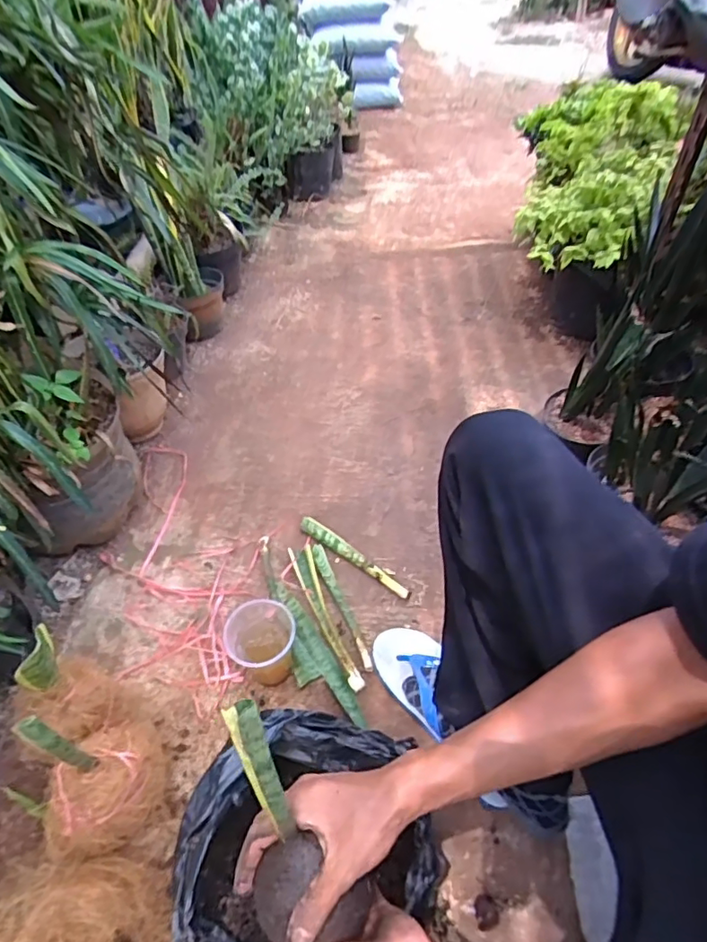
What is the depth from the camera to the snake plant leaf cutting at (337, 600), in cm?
85.4
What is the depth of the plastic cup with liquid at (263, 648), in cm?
74.6
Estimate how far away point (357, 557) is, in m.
0.905
